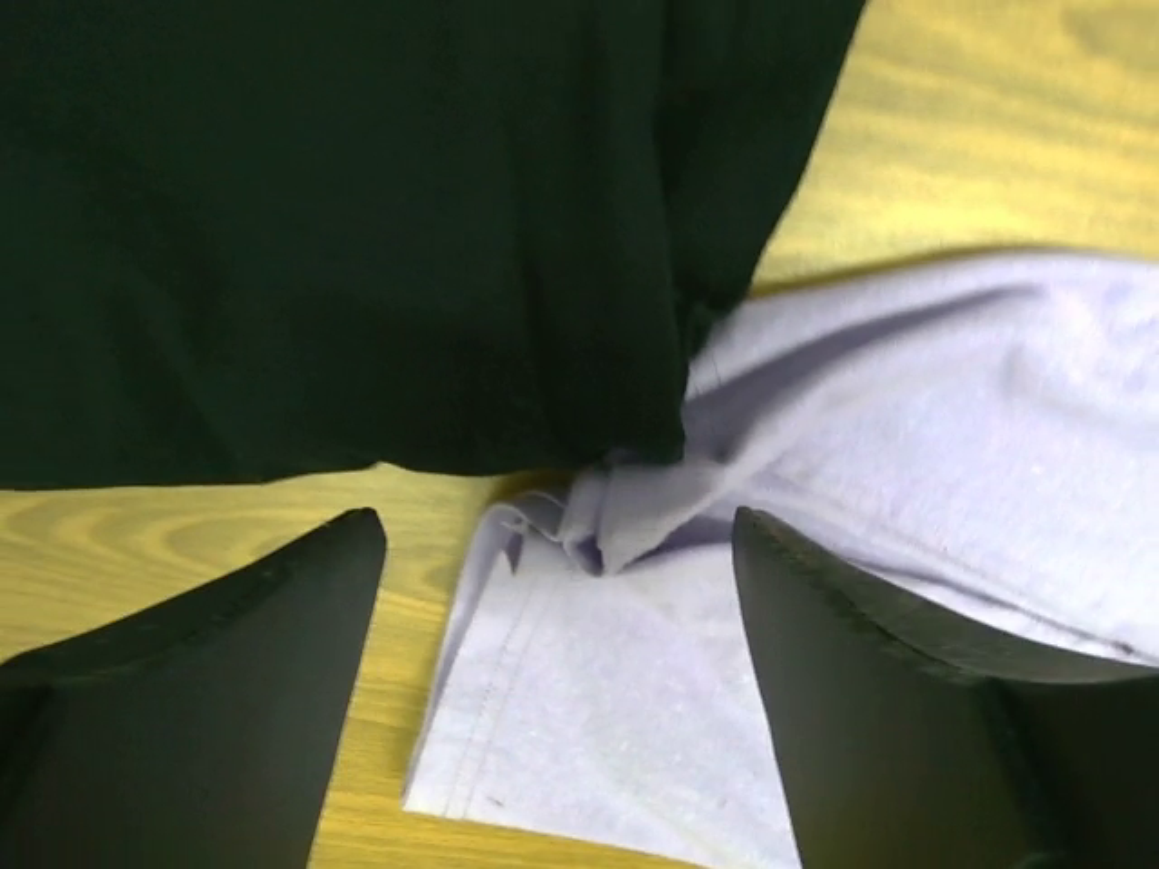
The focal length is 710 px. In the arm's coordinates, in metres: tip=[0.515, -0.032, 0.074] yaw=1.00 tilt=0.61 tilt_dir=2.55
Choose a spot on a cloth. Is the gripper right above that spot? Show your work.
Cloth: pixel (948, 420)
Spot straight below the gripper: (559, 478)
Error right in the image ≈ 0.107 m
Error up in the image ≈ 0.008 m
Image right, in the arm's axes = (cos(yaw), sin(yaw)) = (cos(1.00), sin(1.00)) = (0.540, 0.841)
Image up, in the arm's axes = (-sin(yaw), cos(yaw)) = (-0.841, 0.540)
Move = error right * image right + error up * image up = 0.107 * (0.540, 0.841) + 0.008 * (-0.841, 0.540) = (0.051, 0.094) m
Target = tip + move = (0.515, -0.032) + (0.051, 0.094) = (0.566, 0.062) m
Distance to move = sqrt(0.051^2 + 0.094^2) = 0.107 m
Lined up (within 0.02 m)? 0.107 >= 0.02, so no
